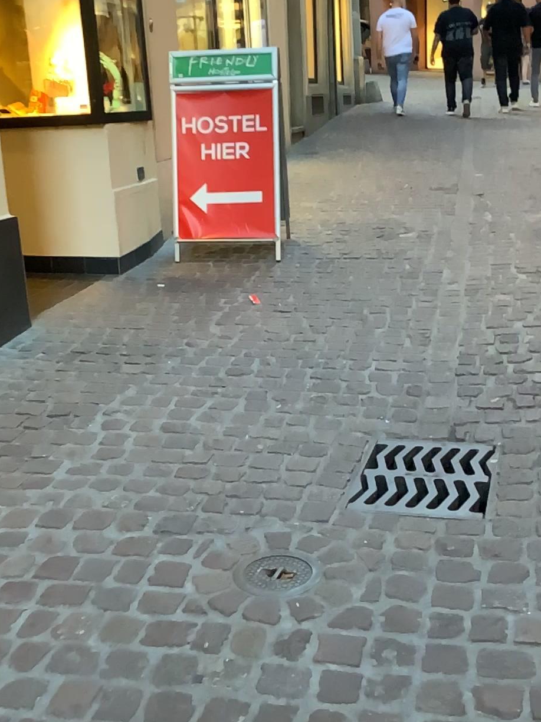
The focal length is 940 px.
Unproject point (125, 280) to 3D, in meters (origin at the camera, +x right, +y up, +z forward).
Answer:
(-0.76, 0.42, 4.94)

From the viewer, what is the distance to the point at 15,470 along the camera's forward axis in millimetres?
2827

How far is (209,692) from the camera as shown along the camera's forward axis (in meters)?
1.84

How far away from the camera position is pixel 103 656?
6.41 ft

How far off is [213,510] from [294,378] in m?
1.01

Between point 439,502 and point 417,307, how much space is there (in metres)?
1.72

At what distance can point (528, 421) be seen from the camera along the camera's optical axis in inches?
118

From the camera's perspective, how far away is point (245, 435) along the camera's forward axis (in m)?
3.02

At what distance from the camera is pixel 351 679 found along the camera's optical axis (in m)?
1.86

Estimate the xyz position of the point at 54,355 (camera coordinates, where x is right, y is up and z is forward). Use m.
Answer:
(-0.87, 0.02, 3.82)

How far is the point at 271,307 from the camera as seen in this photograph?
4346 millimetres

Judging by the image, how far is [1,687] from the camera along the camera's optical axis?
6.14ft

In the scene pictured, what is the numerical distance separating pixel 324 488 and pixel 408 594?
1.98ft

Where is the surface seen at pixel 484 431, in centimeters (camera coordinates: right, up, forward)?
(67, -22, 298)

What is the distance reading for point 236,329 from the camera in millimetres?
4048
